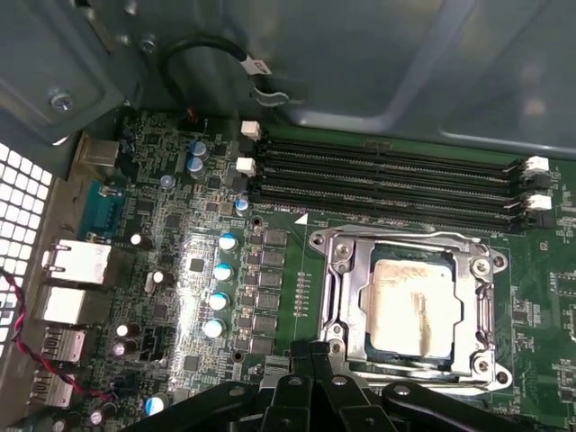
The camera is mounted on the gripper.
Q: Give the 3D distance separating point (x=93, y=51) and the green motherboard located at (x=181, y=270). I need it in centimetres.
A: 10.1
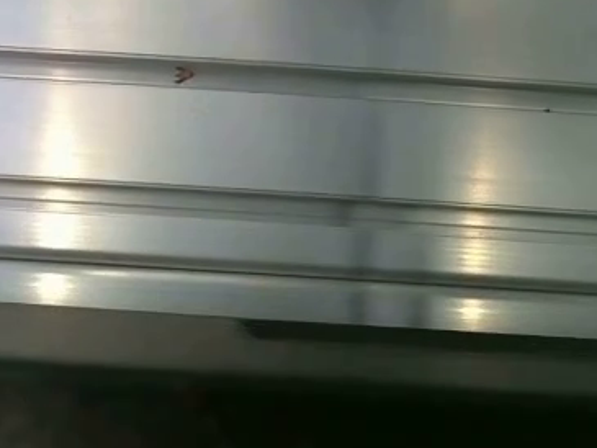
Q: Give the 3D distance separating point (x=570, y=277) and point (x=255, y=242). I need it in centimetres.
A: 10.3
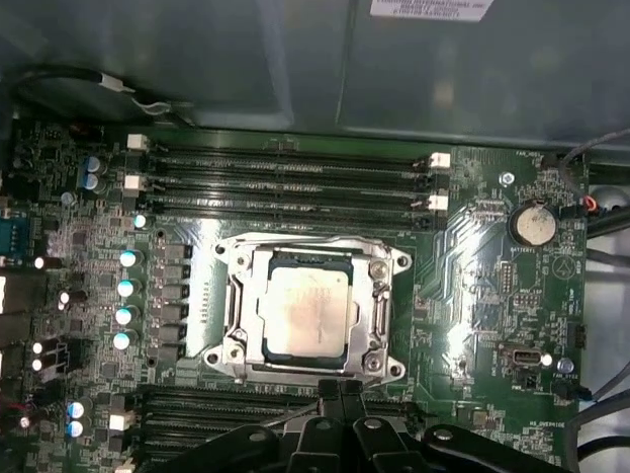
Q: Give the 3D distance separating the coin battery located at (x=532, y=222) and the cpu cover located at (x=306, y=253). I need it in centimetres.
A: 11.6
